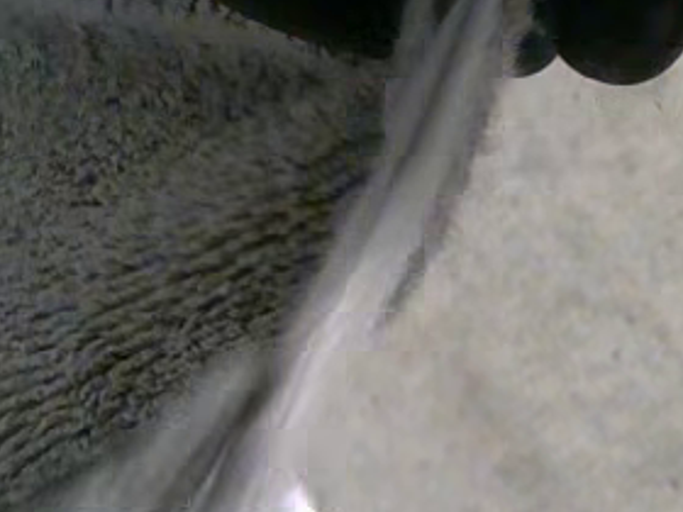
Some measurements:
Q: I'd like the distance from the camera to pixel (425, 286).
A: 0.729 meters B: 2.058 meters C: 1.456 meters D: 1.030 meters
A: A: 0.729 meters
Q: Give me the depth of pixel (598, 332).
A: 1.021 meters B: 1.530 meters C: 0.681 meters D: 0.454 meters
A: C: 0.681 meters
Q: What's the depth of pixel (459, 381) in this frame?
A: 0.486 meters B: 1.080 meters C: 0.724 meters
A: C: 0.724 meters
Q: Calculate the distance from pixel (330, 452) to pixel (425, 286).
A: 0.687 meters B: 0.151 meters C: 0.322 meters
A: B: 0.151 meters
Q: For this image, determine the depth of pixel (532, 193).
A: 1.333 meters B: 0.687 meters
A: B: 0.687 meters
Q: Distance of pixel (654, 449) from camera < 0.3 meters?
A: Yes B: No
A: B: No
Q: What distance is there between pixel (654, 449) and pixel (415, 393)?
A: 0.312 meters B: 0.180 meters
A: B: 0.180 meters
Q: How far is pixel (330, 452) from where the picture was taken?
A: 0.771 meters B: 0.438 meters C: 1.354 meters D: 2.381 meters
A: A: 0.771 meters
